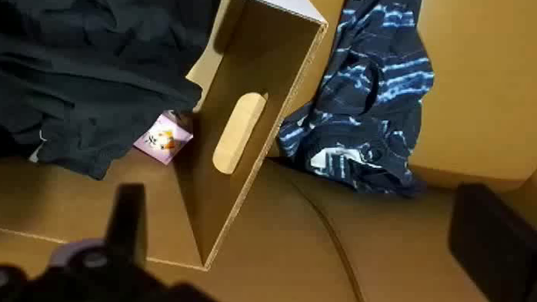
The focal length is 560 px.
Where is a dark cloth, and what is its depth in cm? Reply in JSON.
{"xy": [348, 135], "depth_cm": 89.4}
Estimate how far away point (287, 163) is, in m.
0.949
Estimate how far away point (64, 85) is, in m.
0.568
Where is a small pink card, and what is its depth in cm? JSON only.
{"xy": [167, 137], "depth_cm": 71.5}
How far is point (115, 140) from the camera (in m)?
0.612
